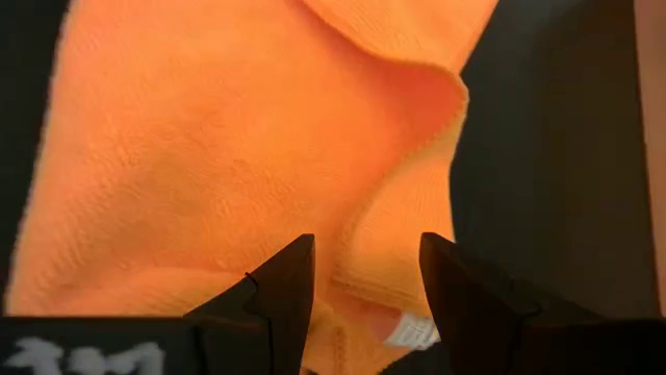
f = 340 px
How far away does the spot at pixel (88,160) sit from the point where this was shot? The spot at pixel (88,160) sits about 11.0 cm away.
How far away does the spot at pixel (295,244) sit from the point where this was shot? The spot at pixel (295,244) sits about 9.5 cm away.
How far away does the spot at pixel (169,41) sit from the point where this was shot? The spot at pixel (169,41) sits about 12.6 cm away.
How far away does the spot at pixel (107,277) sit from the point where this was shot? The spot at pixel (107,277) sits about 10.7 cm away.
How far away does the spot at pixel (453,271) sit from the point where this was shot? The spot at pixel (453,271) sits about 8.2 cm away.
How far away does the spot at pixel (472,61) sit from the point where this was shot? The spot at pixel (472,61) sits about 17.0 cm away.
